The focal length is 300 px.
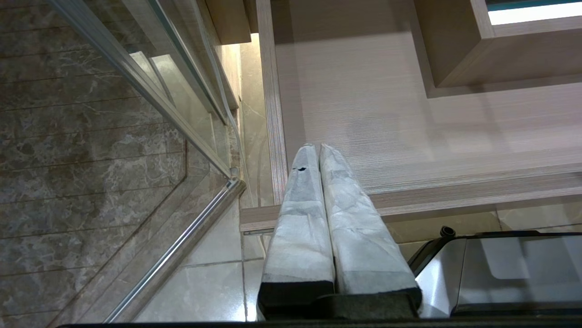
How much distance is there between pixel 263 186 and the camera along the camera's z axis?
0.682 meters

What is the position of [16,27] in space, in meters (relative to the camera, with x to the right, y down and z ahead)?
(-0.688, -0.363, 0.757)

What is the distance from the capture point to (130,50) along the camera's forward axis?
0.897 ft

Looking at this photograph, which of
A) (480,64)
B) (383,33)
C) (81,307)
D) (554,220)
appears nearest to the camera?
(480,64)

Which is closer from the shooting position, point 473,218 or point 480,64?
point 480,64

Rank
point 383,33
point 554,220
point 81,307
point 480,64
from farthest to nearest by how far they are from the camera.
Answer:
point 554,220, point 81,307, point 383,33, point 480,64

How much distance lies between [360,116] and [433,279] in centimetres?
25.3

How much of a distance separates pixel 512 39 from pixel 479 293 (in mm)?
330

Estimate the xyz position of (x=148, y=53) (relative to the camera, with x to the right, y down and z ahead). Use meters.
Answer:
(-0.146, -0.122, 0.308)

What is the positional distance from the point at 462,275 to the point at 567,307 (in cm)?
13.5

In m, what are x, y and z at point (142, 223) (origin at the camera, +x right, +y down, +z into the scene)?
(-0.306, 0.111, 0.622)

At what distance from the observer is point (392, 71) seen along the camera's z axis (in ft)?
1.516

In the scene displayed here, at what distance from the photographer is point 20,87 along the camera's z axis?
71.6 cm

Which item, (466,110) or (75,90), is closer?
(466,110)

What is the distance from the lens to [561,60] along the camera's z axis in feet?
1.355

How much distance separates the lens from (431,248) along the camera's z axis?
0.429 metres

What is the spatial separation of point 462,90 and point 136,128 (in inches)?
26.12

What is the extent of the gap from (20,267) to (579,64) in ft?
3.428

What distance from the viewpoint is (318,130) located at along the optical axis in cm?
44.1

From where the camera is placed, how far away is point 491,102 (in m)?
0.444

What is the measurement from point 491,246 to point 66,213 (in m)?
0.786

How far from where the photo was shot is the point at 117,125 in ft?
2.260

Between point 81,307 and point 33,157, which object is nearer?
point 81,307
